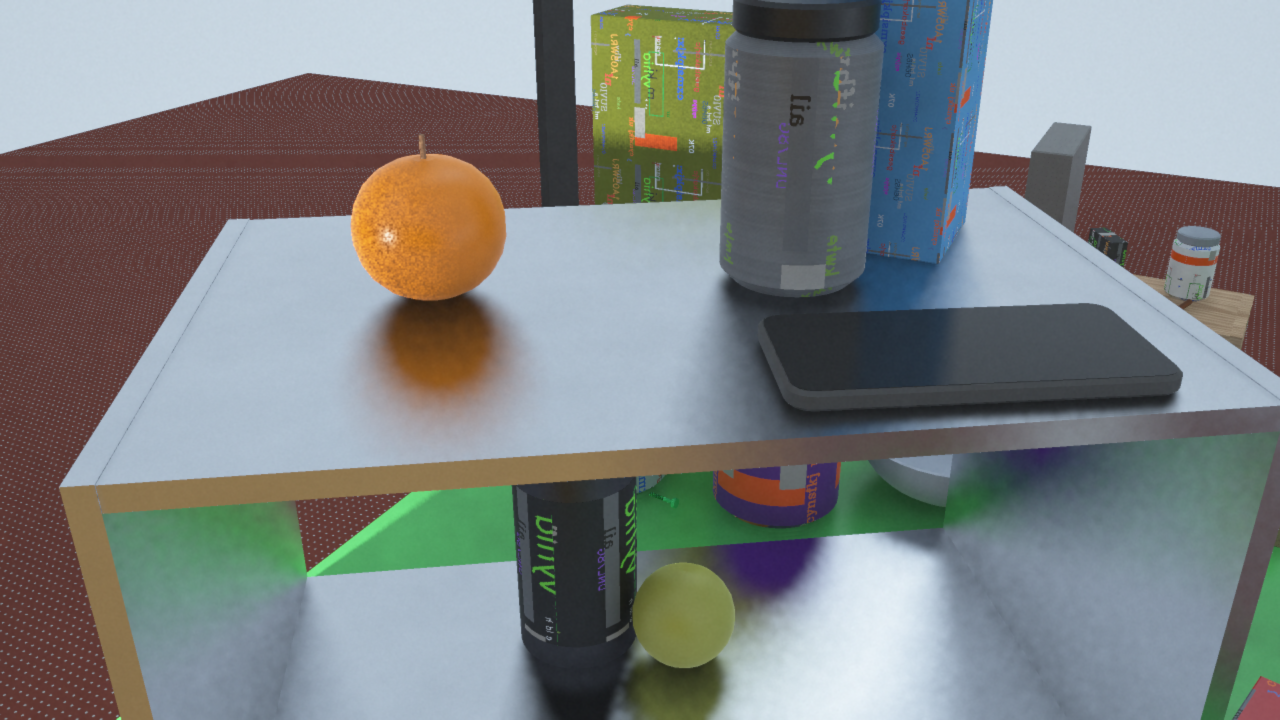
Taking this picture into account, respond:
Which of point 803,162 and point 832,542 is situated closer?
point 803,162

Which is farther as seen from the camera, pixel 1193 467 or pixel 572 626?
pixel 572 626

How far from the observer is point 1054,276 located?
0.522m

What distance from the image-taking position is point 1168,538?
48.7 centimetres

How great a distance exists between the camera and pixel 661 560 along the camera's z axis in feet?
2.348

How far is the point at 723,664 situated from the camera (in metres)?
0.627

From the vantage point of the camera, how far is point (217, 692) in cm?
48.7

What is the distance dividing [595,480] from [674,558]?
0.163 meters

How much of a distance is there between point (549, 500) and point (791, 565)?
20.1 cm

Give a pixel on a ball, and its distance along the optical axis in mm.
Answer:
(683, 615), 594 mm

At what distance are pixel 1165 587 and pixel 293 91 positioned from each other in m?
6.172

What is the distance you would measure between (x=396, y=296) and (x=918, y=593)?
0.372m

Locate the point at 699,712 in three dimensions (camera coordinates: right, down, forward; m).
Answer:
(0.031, 0.186, 0.594)

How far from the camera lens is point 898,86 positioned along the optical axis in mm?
511

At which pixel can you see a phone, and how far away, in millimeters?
[961,357], 425 millimeters

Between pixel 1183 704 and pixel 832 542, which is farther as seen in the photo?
pixel 832 542

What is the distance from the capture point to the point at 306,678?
0.619 meters

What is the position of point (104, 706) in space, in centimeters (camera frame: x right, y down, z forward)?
(-88.8, 57.4, 186.8)

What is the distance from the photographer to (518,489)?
1.941 feet
